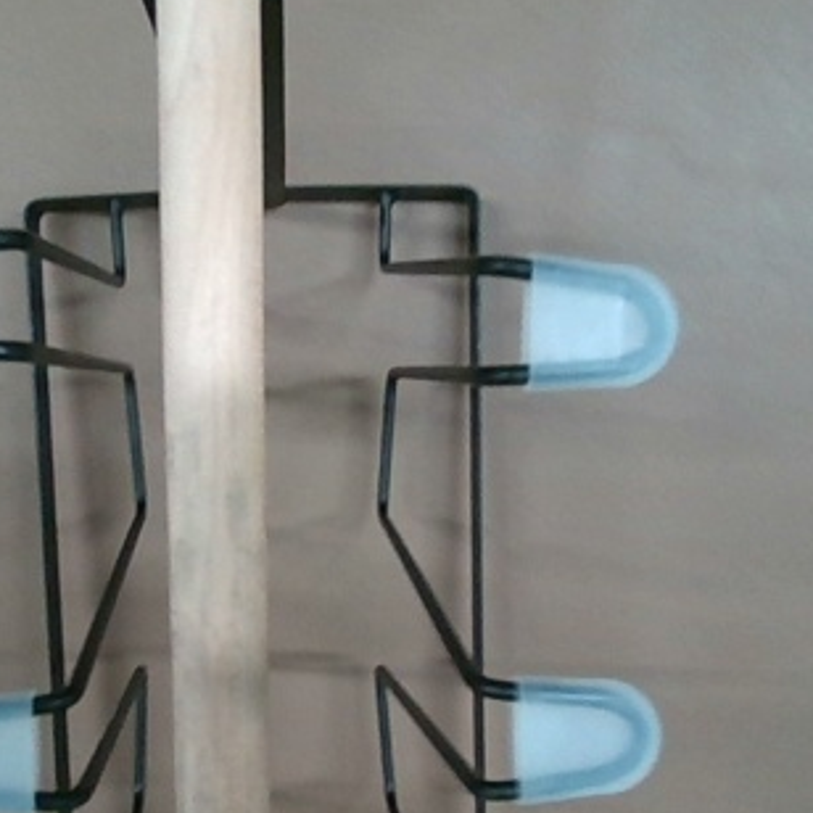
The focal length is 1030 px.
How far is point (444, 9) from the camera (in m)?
0.291
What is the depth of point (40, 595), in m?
0.324
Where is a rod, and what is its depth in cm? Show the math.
Position in the image: (207, 6)
Edge pixels: (168, 548), (264, 546)
Apparent size = sqrt((264 - 168)^2 + (548 - 546)^2) = 96 px
Actual size: about 1.3 cm
Distance = focal length * actual size / apparent size = 1030 * 1.3 / 96 = 13.9 cm
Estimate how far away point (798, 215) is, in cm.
29.9
